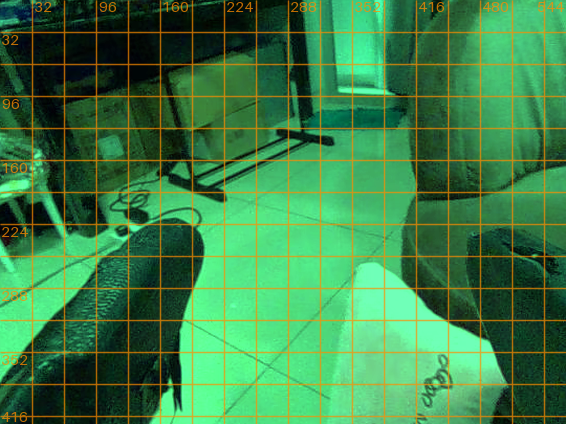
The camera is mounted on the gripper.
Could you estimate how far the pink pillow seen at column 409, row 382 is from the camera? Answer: 51.0 cm.
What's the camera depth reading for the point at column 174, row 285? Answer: 8.3 cm.
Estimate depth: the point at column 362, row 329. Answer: 59.5 cm.
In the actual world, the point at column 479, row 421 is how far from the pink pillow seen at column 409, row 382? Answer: 8.6 cm.
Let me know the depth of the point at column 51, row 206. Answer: 149.5 cm.
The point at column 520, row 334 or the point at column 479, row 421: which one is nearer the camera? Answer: The point at column 520, row 334.
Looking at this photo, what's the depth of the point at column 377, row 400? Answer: 54.8 cm.
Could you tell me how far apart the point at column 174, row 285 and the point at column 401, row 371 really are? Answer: 50.4 cm.
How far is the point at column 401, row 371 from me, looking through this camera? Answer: 52.0 cm.
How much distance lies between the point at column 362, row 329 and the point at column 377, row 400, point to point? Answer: 9.4 cm.
